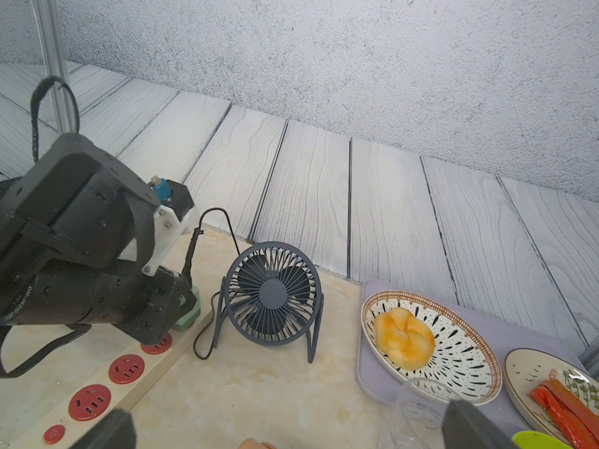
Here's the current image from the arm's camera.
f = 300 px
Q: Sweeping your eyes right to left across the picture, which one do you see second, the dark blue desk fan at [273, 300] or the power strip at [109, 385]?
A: The power strip
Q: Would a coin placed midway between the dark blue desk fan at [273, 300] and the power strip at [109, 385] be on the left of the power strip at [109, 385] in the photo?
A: No
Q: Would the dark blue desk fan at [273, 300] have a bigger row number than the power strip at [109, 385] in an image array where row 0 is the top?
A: No
